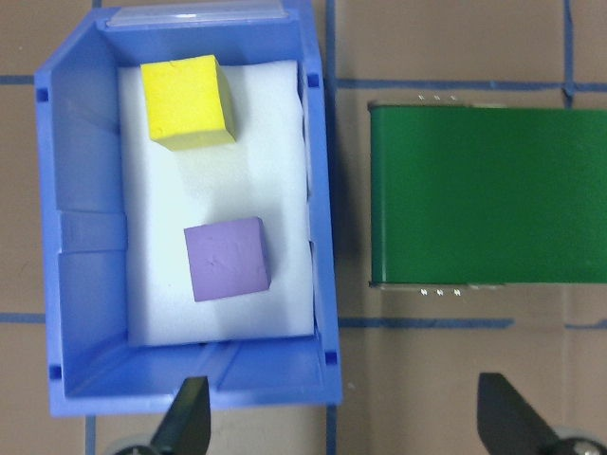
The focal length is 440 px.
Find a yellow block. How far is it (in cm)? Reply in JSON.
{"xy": [188, 99], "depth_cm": 36.4}
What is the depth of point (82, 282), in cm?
35.6
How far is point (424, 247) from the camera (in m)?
0.376
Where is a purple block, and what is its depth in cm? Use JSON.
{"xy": [226, 257], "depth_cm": 36.7}
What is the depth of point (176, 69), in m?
0.363
